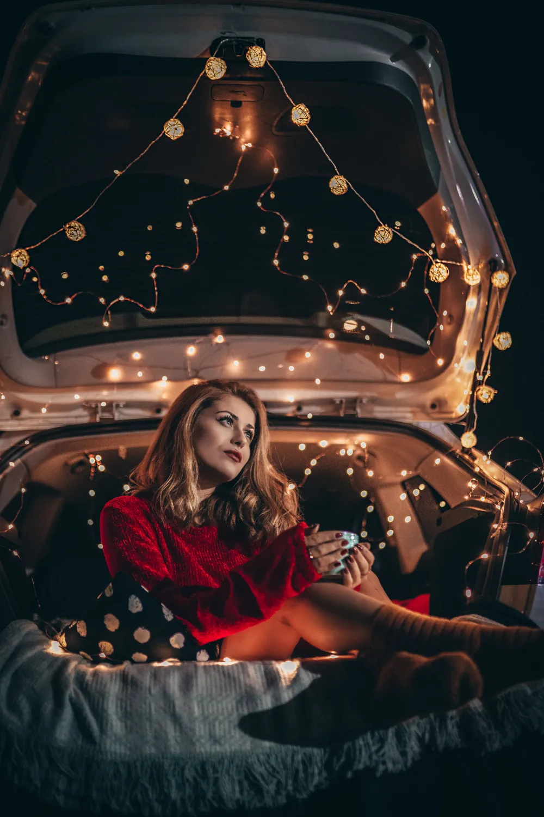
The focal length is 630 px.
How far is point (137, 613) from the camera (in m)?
1.277
